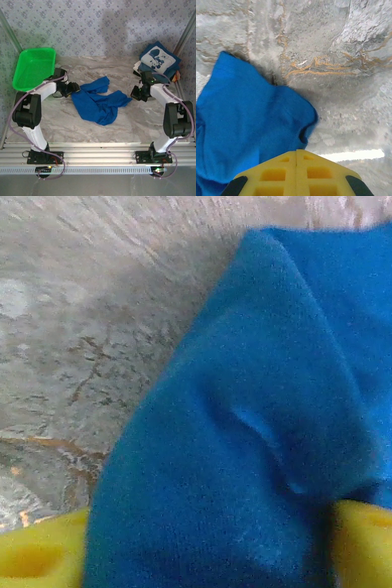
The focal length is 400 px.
The distance separating the royal-blue t-shirt at 352,333 from the fingertips is 79mm.
